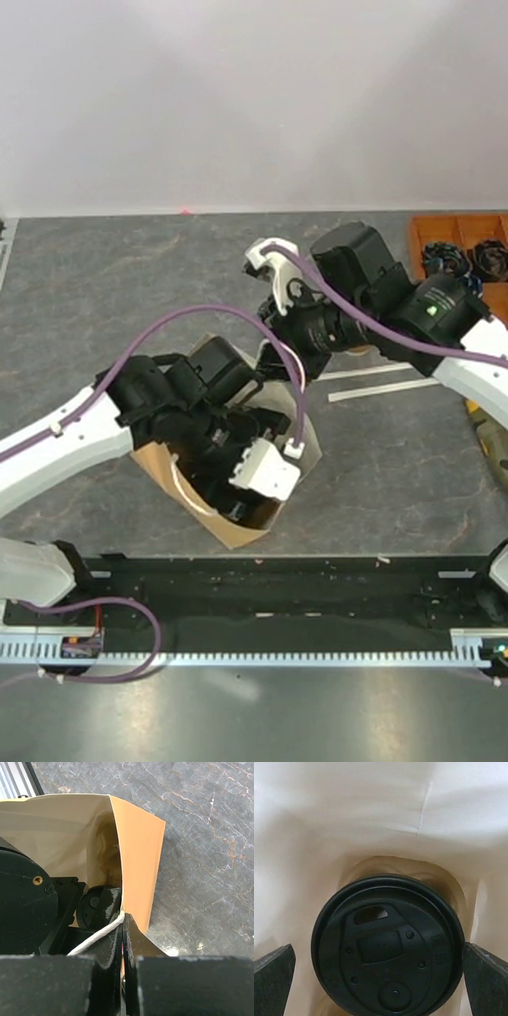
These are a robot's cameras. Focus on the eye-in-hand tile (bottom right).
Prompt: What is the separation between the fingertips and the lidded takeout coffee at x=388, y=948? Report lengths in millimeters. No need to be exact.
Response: 7 millimetres

